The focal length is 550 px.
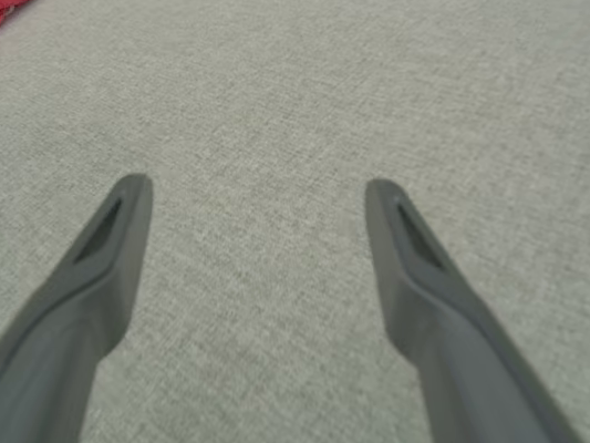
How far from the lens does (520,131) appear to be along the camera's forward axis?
189mm

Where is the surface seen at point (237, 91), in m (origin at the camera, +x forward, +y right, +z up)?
(0.238, -0.026, 0.059)

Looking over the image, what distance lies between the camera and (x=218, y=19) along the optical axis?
0.301 metres

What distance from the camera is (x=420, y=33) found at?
25.0 cm

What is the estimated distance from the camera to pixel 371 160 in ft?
0.626

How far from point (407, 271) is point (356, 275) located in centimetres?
7.2

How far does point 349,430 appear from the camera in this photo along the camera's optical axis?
0.131 meters

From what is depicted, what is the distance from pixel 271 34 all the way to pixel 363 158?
0.381ft

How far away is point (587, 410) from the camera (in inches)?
4.90

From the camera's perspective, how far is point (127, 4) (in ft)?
1.130

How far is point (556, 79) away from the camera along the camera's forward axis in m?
0.207

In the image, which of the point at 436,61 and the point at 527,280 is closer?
the point at 527,280

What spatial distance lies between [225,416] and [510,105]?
0.146 m

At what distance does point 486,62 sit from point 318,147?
8.4 centimetres

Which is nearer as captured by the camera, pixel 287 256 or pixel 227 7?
pixel 287 256

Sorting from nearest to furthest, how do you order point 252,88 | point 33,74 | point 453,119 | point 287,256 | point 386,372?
point 386,372, point 287,256, point 453,119, point 252,88, point 33,74

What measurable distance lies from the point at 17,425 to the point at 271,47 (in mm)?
230

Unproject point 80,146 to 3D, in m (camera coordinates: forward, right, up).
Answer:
(0.229, -0.094, 0.032)

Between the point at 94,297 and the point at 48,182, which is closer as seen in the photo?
the point at 94,297

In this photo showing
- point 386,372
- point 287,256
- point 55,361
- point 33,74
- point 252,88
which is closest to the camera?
point 55,361

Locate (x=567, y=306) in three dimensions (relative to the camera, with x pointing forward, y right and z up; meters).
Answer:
(0.142, 0.068, -0.021)

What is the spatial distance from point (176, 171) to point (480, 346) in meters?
0.152

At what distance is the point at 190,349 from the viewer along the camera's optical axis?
15.2cm
